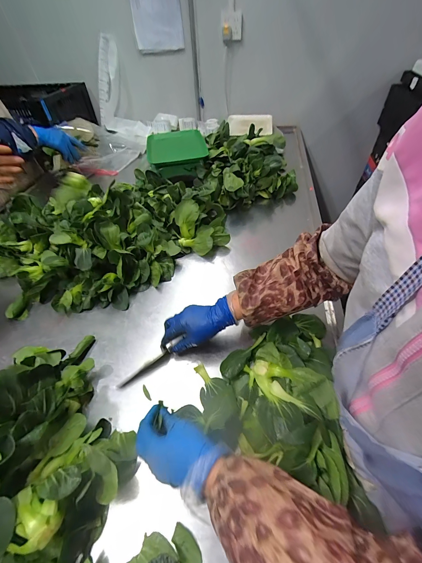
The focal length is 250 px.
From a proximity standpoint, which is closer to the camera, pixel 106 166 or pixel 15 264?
pixel 15 264

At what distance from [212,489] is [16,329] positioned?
50.9cm

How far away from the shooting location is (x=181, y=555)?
1.029ft

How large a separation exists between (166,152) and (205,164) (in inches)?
11.07

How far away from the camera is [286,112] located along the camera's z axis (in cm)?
130.6

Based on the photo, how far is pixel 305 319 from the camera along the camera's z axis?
498 mm

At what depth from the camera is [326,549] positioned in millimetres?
198

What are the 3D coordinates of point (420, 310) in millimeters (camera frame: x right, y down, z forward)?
(155, 21, 185)

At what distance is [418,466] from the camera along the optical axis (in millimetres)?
172

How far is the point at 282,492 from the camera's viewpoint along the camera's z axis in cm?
23.9

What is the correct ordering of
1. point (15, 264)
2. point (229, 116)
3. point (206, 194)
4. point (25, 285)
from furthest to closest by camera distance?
point (229, 116) > point (206, 194) > point (15, 264) > point (25, 285)

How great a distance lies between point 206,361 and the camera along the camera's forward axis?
0.479 m

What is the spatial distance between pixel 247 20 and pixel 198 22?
0.678 ft

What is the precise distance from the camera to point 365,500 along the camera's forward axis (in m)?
0.298

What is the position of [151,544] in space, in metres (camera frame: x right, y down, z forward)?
(-0.077, 0.338, 0.322)

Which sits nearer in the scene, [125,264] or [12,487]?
[12,487]

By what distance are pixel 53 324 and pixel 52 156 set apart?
66.5cm

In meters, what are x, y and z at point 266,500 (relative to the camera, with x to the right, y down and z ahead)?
(0.052, 0.204, 0.234)

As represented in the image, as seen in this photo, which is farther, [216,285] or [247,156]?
[247,156]

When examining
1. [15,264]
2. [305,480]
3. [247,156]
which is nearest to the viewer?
[305,480]

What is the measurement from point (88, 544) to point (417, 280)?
1.581ft

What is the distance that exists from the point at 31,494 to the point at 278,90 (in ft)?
5.390

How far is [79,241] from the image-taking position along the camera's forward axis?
596 millimetres
